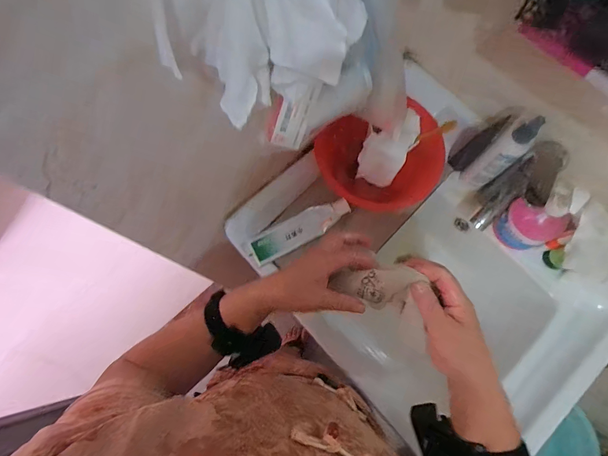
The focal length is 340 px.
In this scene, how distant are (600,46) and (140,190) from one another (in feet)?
1.695

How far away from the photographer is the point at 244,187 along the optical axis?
0.581 m

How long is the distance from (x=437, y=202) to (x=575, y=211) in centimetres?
23.2

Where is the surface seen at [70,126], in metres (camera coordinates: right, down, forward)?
(-0.190, -0.082, 0.272)

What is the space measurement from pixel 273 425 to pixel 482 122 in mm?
578

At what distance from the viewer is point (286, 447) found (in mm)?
262

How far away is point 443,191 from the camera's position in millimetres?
658

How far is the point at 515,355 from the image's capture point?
22.53 inches

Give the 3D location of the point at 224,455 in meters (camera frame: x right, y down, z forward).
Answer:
(-0.055, 0.158, 0.233)

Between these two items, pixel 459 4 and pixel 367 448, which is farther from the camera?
pixel 459 4

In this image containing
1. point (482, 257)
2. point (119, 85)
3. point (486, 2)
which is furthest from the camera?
point (482, 257)

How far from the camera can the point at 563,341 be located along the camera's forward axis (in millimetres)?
551

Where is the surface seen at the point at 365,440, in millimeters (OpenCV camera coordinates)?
(60, 207, 327)

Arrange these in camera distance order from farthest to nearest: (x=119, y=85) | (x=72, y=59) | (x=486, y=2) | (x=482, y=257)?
(x=482, y=257) → (x=486, y=2) → (x=119, y=85) → (x=72, y=59)

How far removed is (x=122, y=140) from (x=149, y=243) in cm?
17.3

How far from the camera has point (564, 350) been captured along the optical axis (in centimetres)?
54.5

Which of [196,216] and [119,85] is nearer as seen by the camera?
[119,85]

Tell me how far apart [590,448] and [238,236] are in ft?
4.016

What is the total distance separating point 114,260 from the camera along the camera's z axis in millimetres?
1394

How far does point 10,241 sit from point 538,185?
4.787 ft

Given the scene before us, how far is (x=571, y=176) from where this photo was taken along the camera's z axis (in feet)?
1.704

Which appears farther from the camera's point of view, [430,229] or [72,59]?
[430,229]

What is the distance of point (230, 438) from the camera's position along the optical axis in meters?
0.248
